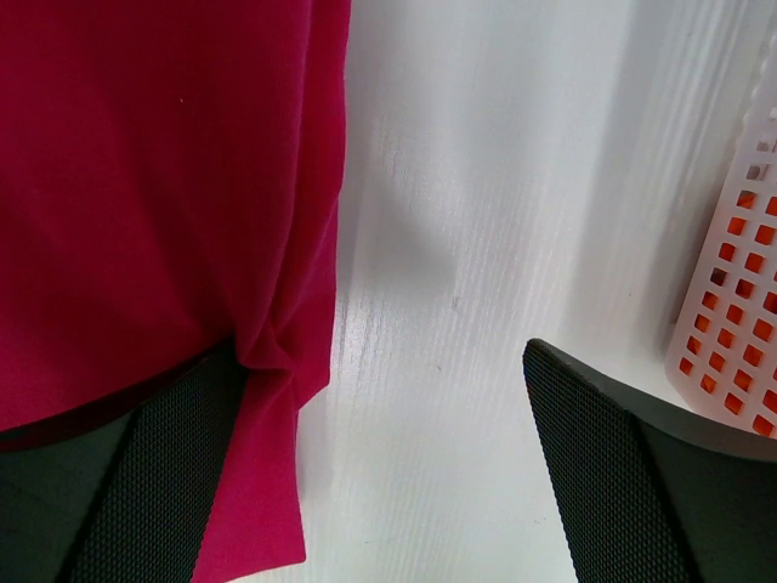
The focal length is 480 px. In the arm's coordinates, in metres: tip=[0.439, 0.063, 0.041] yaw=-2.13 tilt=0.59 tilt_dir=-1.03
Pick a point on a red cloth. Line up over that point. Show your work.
Red cloth: pixel (174, 136)
Spot straight below the gripper: (360, 314)
Error right in the picture ≈ -0.052 m
Error up in the picture ≈ 0.063 m
Picture right, in the arm's axes = (cos(yaw), sin(yaw)) = (cos(-2.13), sin(-2.13)) = (-0.531, -0.848)
Picture up, in the arm's axes = (-sin(yaw), cos(yaw)) = (0.848, -0.531)
Move = error right × picture right + error up × picture up = -0.052 × (-0.531, -0.848) + 0.063 × (0.848, -0.531) = (0.081, 0.011) m
Goal = tip + move = (0.439, 0.063) + (0.081, 0.011) = (0.520, 0.074) m
Length of the move = √(0.081² + 0.011²) = 0.082 m
Lined up before the move (within 0.02 m)? 0.082 ≥ 0.02, so no
